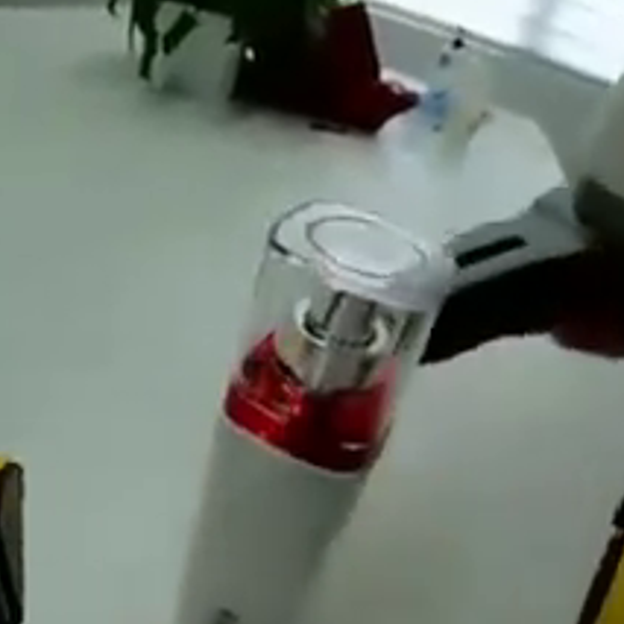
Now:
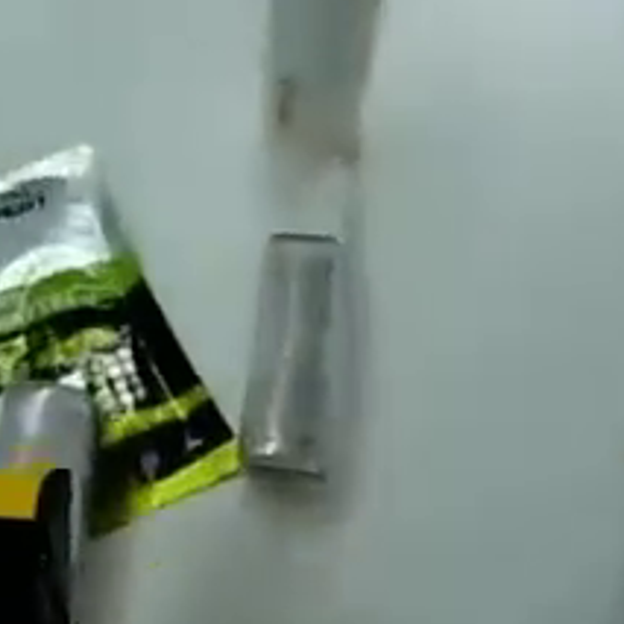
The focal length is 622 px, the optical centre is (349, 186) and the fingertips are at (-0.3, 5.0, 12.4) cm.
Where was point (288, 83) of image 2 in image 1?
[228, 613]
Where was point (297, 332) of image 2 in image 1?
out of view
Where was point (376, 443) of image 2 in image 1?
out of view
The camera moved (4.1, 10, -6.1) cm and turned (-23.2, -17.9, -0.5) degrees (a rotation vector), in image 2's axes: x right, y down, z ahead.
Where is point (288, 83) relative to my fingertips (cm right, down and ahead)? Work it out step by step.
Match in image 1: (228, 613)
Lens distortion: too large to triangulate
Depth ≈ 25.3 cm
Right of the camera = (x - centre x) · depth / focal length = (288 - 349) · 25.3 / 622 = -2.5 cm
Down from the camera = (y - centre y) · depth / focal length = (83 - 186) · 25.3 / 622 = -4.2 cm
Offset = (right, down, depth) - fingertips = (-2.5, -4.2, 25.3) - (-0.3, 5.0, 12.4) = (-2.2, -9.2, 12.9) cm
Between the fingers? no
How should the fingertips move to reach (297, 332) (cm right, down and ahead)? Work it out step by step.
Match in image 1: out of view, so can't triangulate
Depth ≈ 18.6 cm
Right of the camera = (x - centre x) · depth / focal length = (297 - 349) · 18.6 / 622 = -1.6 cm
Down from the camera = (y - centre y) · depth / focal length = (332 - 186) · 18.6 / 622 = 4.4 cm
Offset = (right, down, depth) - fingertips = (-1.6, 4.4, 18.6) - (-0.3, 5.0, 12.4) = (-1.3, -0.6, 6.2) cm
Between the fingers? no
